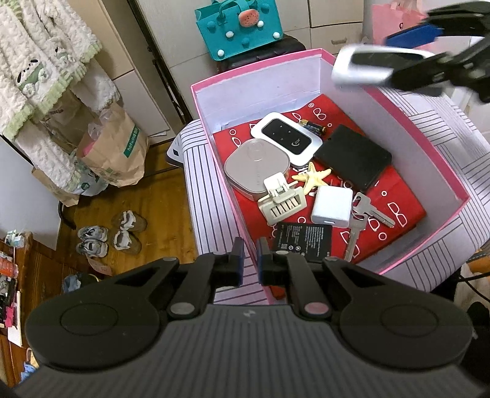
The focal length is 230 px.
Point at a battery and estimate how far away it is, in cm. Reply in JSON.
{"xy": [310, 241], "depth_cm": 23.6}
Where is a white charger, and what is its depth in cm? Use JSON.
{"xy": [332, 208], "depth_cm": 23.4}
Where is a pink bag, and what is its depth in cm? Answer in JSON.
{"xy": [390, 18], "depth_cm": 61.2}
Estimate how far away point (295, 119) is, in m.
0.343
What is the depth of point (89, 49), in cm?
61.4
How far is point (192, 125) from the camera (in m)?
0.398
